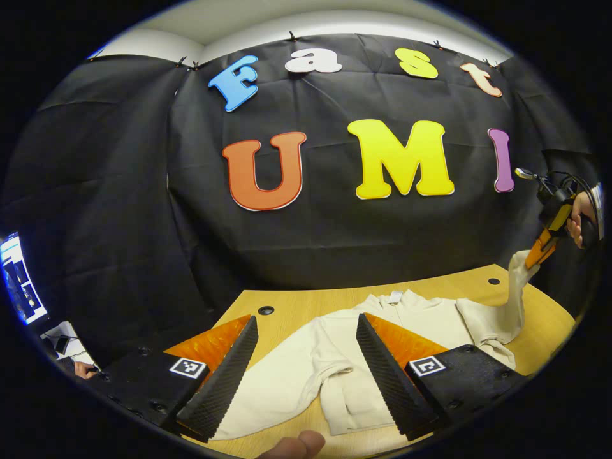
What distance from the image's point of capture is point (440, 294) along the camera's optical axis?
0.518 metres

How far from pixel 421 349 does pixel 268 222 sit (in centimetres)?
62.6

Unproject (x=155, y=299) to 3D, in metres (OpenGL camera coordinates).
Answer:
(-0.632, -0.324, -0.632)

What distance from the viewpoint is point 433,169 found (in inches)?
20.60

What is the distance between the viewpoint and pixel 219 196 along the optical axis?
0.668 m

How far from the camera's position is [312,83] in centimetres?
54.8

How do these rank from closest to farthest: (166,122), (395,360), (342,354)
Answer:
(395,360) → (342,354) → (166,122)

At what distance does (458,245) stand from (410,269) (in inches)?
8.26

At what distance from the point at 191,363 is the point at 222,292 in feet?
2.695

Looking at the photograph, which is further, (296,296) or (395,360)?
(296,296)

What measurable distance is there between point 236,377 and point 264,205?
0.610 meters

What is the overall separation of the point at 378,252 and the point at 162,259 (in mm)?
811

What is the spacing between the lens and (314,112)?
57.1cm

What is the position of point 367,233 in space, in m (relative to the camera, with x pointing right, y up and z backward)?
(0.190, -0.012, -0.612)

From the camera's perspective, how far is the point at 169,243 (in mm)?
686

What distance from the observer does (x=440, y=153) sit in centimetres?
50.8

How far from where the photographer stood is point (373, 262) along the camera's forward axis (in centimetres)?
63.7

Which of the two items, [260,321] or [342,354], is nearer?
[342,354]

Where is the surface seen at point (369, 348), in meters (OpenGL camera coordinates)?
(0.039, -0.084, -0.102)

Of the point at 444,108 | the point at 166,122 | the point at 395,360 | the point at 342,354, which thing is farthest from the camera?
the point at 166,122

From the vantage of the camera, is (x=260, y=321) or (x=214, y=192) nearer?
(x=260, y=321)

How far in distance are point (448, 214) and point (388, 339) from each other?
0.630 meters

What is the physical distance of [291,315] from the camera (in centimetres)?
56.3
